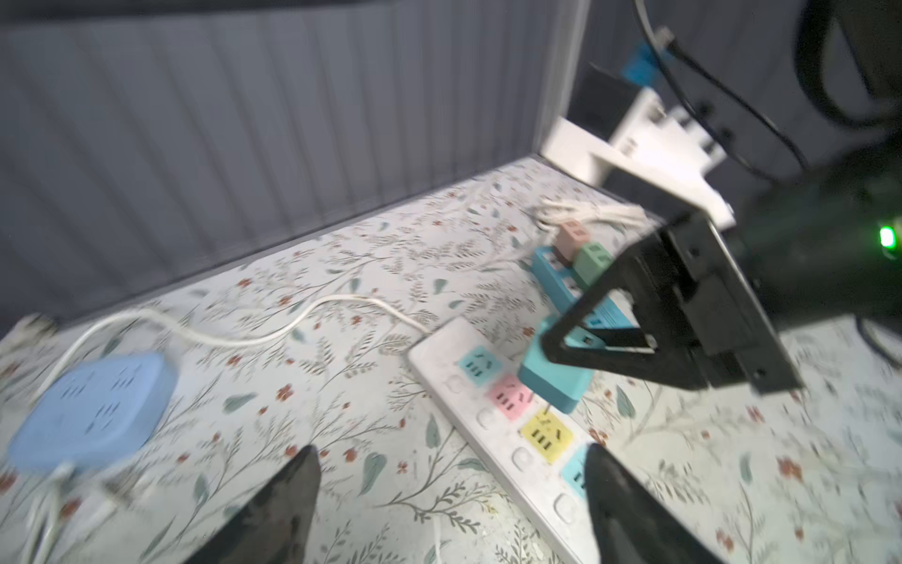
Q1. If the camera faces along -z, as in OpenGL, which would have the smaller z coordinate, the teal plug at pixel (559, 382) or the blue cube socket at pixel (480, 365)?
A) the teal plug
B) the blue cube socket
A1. B

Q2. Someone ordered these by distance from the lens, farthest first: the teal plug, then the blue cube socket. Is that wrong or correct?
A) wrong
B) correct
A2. A

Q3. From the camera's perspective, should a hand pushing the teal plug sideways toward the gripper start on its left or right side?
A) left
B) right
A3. B

